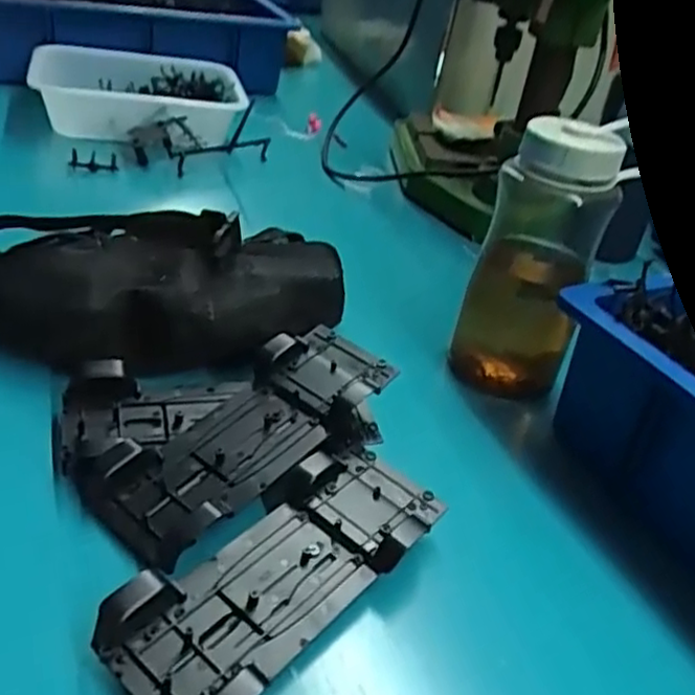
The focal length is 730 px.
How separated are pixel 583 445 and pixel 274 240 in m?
0.289

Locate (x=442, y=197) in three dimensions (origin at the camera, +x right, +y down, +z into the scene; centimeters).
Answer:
(11.4, -18.1, 87.9)

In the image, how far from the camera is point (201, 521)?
14.99 inches

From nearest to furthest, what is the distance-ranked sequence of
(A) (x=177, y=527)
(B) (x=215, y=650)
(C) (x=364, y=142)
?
(B) (x=215, y=650), (A) (x=177, y=527), (C) (x=364, y=142)

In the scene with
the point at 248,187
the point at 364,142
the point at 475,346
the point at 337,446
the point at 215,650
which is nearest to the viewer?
the point at 215,650

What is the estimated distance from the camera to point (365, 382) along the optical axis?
0.467 metres

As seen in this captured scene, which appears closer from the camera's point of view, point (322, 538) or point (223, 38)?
point (322, 538)

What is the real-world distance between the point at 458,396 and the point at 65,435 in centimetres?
30.1

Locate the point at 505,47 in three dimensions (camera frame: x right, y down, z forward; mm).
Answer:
(194, -370, 899)

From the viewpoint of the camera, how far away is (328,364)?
0.490 meters

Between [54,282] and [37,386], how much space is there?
0.262 ft

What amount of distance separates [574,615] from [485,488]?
11.9cm

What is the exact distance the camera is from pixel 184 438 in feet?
1.453

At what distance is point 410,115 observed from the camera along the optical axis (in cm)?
102.5

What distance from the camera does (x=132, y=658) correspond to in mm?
328

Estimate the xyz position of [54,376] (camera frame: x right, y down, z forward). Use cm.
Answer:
(-19.6, 1.9, 48.8)

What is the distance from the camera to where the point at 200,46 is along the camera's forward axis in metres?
1.033

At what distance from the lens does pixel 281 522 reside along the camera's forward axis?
0.409 metres

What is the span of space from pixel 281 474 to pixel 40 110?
25.84 inches

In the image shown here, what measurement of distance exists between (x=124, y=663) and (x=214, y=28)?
90.3 centimetres

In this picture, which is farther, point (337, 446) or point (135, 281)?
point (135, 281)

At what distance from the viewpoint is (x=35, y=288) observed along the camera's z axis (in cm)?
51.0

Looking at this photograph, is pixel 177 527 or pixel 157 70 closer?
pixel 177 527
